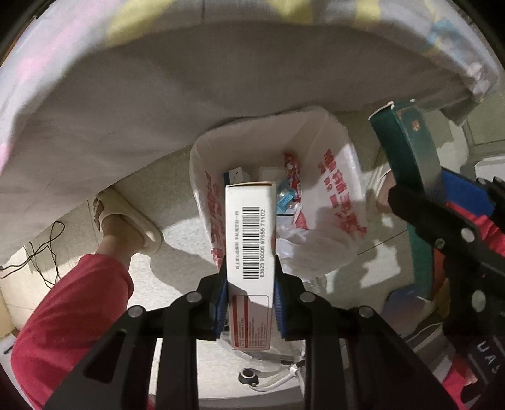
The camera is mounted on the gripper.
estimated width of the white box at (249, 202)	2.4 centimetres
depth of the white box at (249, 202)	9.1 centimetres
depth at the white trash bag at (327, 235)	29.7 centimetres
